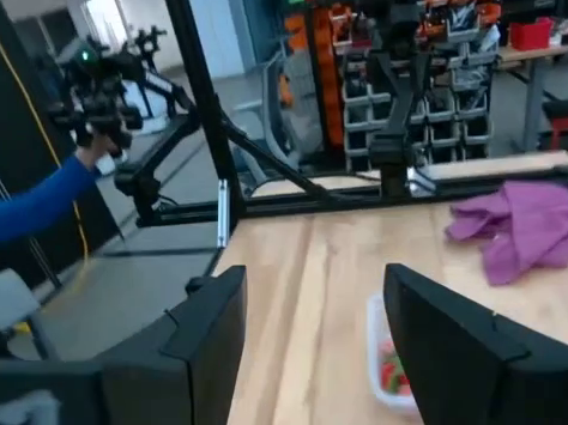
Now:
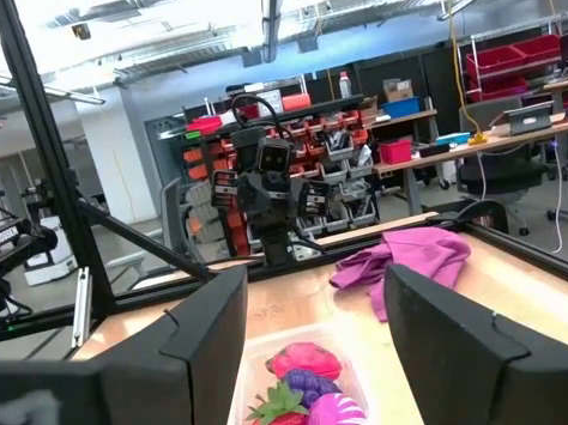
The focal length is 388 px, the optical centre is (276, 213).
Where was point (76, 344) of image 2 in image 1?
[221, 244]
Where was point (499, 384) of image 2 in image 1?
on the gripper
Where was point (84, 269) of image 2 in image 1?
[223, 181]
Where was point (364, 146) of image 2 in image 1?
[493, 27]
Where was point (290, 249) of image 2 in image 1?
[407, 185]
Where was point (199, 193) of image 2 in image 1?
[297, 64]
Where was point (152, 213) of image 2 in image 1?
[240, 70]
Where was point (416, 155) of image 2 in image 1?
[556, 39]
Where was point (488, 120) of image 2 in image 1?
out of view
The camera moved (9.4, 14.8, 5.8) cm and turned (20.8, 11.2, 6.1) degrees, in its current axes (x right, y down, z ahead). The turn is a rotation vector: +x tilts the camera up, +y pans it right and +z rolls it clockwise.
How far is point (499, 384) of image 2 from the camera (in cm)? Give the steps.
In image 1: it moves with the camera, so can't triangulate
Depth by eye ~ 5.8 cm
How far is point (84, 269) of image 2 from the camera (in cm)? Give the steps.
In image 1: (223, 181)
Lens distortion: small
With the camera's turn undone = (223, 181) rotated by (-20.8, -11.2, -6.1) degrees = (142, 338)
Shift in y = 338 - 269 = 69 px
Pixels from centre = 338 - 213 = 125 px
Depth = (focal length * move down - pixels from centre * move ahead) / shift = (388 * 14.8 - 125 * 5.8) / 69 = (5742.4 - 725) / 69 = 5017.4 / 69 = 72.7 cm
